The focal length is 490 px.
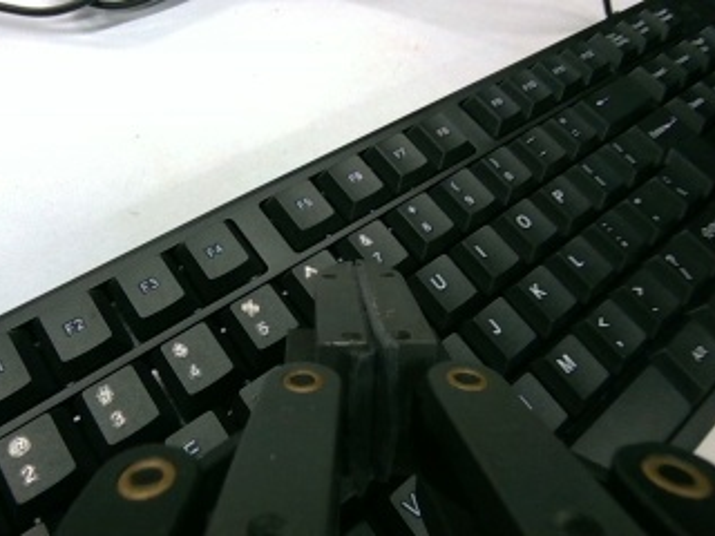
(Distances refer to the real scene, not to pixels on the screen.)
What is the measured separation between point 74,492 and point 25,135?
12.2 cm

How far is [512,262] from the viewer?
14.4 centimetres

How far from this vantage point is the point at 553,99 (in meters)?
0.185

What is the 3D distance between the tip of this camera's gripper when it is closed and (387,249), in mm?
27

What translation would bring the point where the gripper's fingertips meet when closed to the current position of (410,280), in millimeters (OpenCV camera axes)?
(15, -4, 21)

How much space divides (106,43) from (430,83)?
13.3 cm

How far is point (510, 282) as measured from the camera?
0.146m

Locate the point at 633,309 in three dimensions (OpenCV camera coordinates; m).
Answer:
(0.079, 0.012, 0.146)

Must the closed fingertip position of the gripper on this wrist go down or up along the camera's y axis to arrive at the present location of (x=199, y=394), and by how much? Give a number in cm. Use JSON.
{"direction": "down", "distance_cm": 2.1}

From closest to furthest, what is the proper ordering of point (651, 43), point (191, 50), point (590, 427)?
point (590, 427), point (191, 50), point (651, 43)

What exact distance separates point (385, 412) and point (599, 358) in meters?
0.086

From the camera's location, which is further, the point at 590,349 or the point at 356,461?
the point at 590,349

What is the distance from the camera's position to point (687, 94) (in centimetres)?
20.3

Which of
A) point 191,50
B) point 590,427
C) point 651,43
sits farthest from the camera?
point 651,43

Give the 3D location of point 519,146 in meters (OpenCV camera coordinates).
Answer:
(0.054, -0.041, 0.168)

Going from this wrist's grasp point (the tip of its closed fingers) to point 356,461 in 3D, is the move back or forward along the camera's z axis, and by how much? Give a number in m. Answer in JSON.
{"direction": "back", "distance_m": 0.033}

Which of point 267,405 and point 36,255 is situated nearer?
point 267,405

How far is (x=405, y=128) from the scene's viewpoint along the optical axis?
0.163m

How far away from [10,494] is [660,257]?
0.599 feet

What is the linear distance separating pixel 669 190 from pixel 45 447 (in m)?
0.198

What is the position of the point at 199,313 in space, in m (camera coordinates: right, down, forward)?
(-0.039, 0.011, 0.117)

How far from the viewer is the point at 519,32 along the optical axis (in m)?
0.240

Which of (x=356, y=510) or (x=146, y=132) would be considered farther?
(x=146, y=132)

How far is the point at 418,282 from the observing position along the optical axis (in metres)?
0.135

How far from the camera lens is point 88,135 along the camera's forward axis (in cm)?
16.0

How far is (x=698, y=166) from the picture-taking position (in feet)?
0.599

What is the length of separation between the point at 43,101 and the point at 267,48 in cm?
8.9
